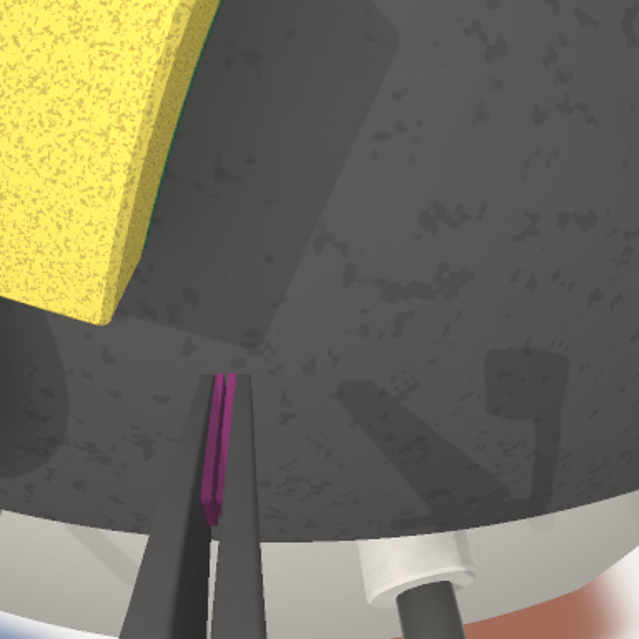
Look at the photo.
> Side offset from my fingertips to the sponge?
Centering the tool tip on the sponge calls for a sideways translation of 3.3cm to the left.
> From the fingertips, how far forward (along the gripper axis) is the sponge?
The axial distance from the jaws to the sponge is 0.5cm.
> Are the gripper and point (x=100, y=80) aligned to within 3.4cm? (Y/N)
N.
> point (x=62, y=54) less than 3cm from the end effector fingertips
(Y/N)
N.
> Depth to point (x=100, y=80), please.
Seen from the camera, point (x=100, y=80) lies at a depth of 5.6cm.
> how much distance between gripper fingers and point (x=123, y=187)
Measured from the fingertips, point (x=123, y=187) is 4.6cm away.
